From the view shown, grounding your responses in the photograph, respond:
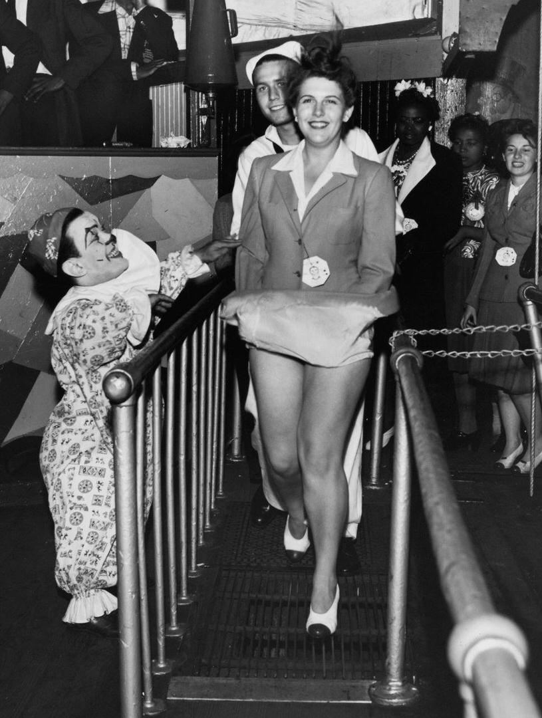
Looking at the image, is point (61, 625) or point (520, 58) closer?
point (61, 625)

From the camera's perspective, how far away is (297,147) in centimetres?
401

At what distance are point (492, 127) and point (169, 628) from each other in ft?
16.0

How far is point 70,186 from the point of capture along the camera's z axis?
6489 mm

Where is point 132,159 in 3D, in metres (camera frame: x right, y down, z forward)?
(-0.84, -1.21, 6.59)

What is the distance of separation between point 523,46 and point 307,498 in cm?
601

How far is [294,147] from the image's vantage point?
464 cm

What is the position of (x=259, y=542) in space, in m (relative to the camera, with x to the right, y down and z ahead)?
(-0.05, 0.83, 4.96)

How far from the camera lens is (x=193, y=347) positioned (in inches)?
177

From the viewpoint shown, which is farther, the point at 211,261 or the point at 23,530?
the point at 23,530

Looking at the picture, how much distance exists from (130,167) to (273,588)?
3143mm

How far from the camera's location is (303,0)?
29.2ft

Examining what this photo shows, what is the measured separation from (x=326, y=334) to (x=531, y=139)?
3041 millimetres

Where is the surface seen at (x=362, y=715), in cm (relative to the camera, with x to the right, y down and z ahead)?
(28, 110, 338)

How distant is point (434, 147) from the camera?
643cm

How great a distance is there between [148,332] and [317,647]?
1405 millimetres

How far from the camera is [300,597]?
433 centimetres

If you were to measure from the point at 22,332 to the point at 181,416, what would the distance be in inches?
110

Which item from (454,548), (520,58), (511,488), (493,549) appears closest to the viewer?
(454,548)

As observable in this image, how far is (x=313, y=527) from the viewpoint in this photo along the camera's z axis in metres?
3.92

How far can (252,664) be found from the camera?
12.1 feet

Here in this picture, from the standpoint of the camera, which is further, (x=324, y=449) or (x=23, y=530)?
(x=23, y=530)

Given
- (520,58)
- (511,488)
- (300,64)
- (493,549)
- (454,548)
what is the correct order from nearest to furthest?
(454,548) → (300,64) → (493,549) → (511,488) → (520,58)
